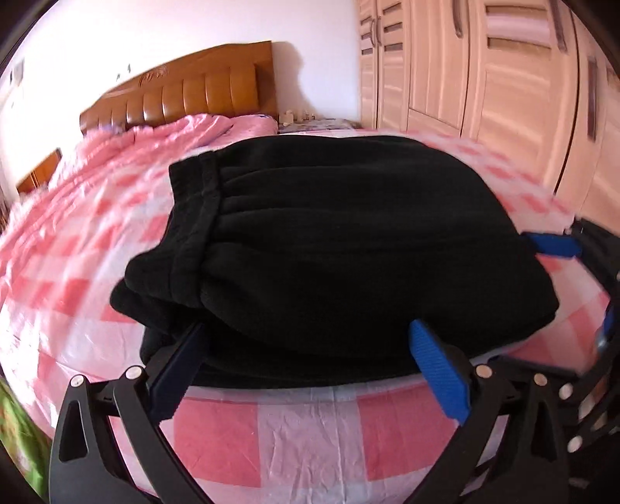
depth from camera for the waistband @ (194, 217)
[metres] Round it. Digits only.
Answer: 0.14
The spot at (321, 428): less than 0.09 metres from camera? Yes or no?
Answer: no
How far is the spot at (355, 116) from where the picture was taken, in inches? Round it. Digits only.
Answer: 64
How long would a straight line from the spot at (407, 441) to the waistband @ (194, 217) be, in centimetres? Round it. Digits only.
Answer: 19
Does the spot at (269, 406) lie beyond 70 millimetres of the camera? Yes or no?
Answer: yes
